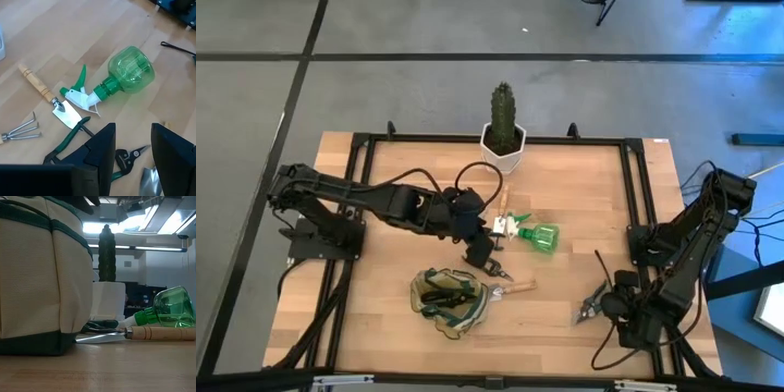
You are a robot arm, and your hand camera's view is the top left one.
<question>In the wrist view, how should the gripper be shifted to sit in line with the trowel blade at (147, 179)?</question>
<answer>right by 4.8 centimetres and down by 19.8 centimetres</answer>
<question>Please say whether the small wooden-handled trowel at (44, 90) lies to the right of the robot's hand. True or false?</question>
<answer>false</answer>
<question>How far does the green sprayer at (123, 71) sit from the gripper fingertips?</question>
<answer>23.1 centimetres</answer>
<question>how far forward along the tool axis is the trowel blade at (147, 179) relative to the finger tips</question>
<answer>16.1 centimetres</answer>
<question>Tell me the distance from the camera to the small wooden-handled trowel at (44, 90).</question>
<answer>33.2 centimetres</answer>
